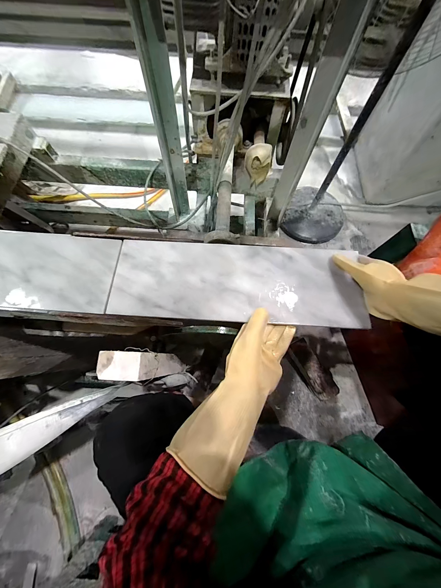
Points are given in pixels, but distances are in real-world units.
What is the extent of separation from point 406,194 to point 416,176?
117mm

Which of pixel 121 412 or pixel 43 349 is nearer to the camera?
pixel 121 412

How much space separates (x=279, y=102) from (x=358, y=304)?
678mm

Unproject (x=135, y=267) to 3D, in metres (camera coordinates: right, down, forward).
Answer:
(-0.161, -0.050, 0.434)

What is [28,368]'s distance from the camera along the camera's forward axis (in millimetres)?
591

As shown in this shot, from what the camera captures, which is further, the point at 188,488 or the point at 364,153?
the point at 364,153

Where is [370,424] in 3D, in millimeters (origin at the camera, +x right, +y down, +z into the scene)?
(668, 578, 1015)

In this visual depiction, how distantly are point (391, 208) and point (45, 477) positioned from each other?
7.271 feet

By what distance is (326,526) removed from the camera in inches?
10.33

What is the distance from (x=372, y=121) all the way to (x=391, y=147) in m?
0.41

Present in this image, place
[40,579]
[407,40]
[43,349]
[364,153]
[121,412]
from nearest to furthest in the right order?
1. [121,412]
2. [43,349]
3. [407,40]
4. [40,579]
5. [364,153]

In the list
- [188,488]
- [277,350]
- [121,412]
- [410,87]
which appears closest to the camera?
[188,488]

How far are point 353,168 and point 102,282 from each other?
71.65 inches

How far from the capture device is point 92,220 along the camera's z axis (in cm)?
118.0

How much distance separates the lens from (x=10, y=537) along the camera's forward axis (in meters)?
0.82

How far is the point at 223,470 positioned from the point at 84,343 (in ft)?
2.27

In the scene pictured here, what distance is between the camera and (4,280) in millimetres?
422

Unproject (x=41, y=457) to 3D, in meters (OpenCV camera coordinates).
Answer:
(-0.703, 0.645, 0.899)

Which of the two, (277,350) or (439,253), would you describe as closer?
(277,350)

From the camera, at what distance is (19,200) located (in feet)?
3.78

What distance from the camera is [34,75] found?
5.313ft

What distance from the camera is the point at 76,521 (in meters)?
0.83

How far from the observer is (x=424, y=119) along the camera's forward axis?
1.05m
